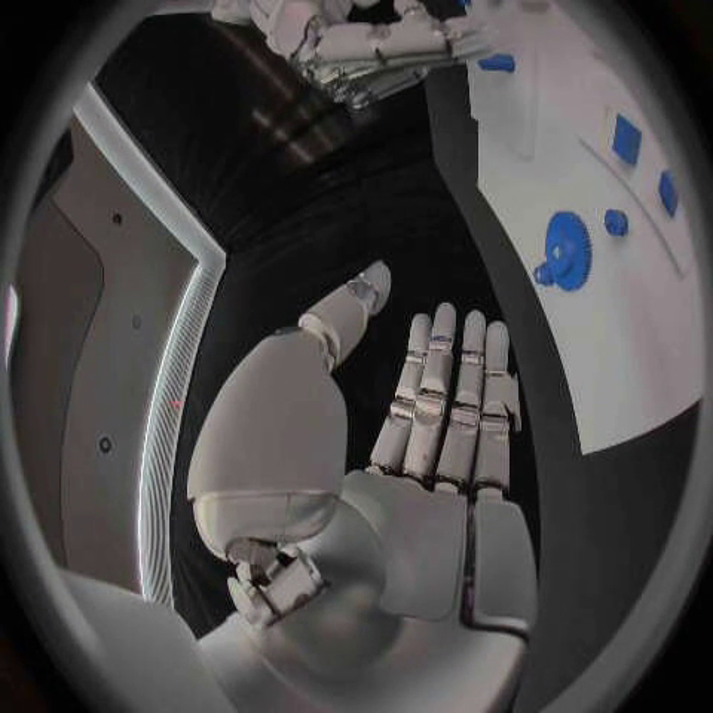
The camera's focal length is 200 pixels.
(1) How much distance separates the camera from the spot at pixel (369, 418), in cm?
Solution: 68.4 centimetres.
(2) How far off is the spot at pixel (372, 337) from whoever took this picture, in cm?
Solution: 76.8 centimetres.
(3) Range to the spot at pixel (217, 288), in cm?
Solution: 153.6 centimetres.
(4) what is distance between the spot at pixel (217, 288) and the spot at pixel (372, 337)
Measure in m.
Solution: 1.597 metres.
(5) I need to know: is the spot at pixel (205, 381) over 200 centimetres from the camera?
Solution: No.
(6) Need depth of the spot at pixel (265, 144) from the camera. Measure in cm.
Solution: 97.9 centimetres.
